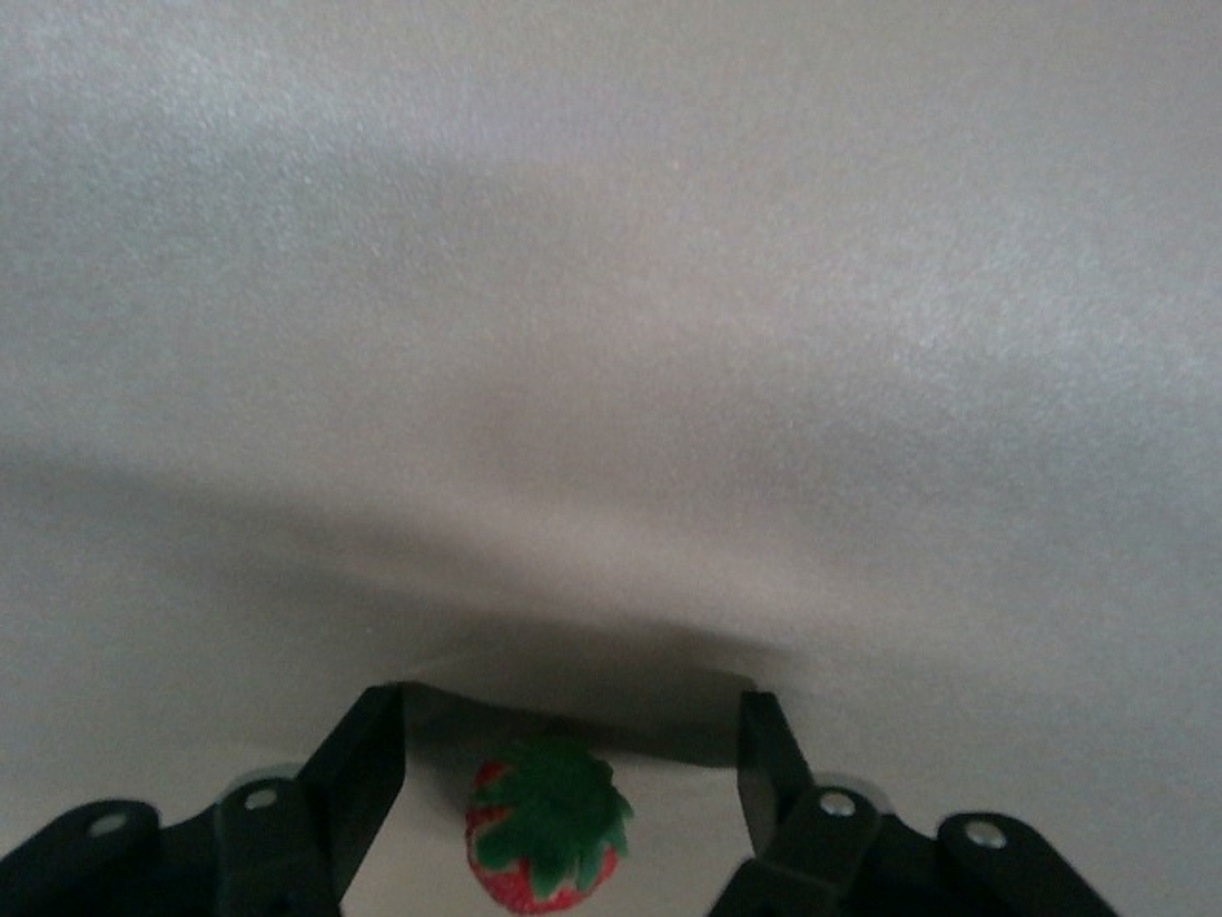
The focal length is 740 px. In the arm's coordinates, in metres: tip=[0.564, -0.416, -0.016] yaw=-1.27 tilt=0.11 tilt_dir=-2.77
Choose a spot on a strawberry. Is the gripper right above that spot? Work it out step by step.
Strawberry: pixel (545, 816)
Spot straight below the gripper: (570, 746)
Error right in the picture ≈ -0.003 m
Error up in the picture ≈ 0.007 m, ignoring height (the point only appears below the landing spot because of the viewpoint)
Picture right, in the arm's axes = (cos(yaw), sin(yaw)) = (cos(-1.27), sin(-1.27)) = (0.296, -0.955)
Picture up, in the arm's axes = (-sin(yaw), cos(yaw)) = (0.955, 0.296)
Move = error right · picture right + error up · picture up = -0.003 · (0.296, -0.955) + 0.007 · (0.955, 0.296) = (0.006, 0.005) m
New position = tip + move = (0.564, -0.416) + (0.006, 0.005) = (0.570, -0.411) m
Length of the move = √(0.006² + 0.005²) = 0.008 m
Lined up (within 0.02 m)? 0.008 < 0.02, so yes
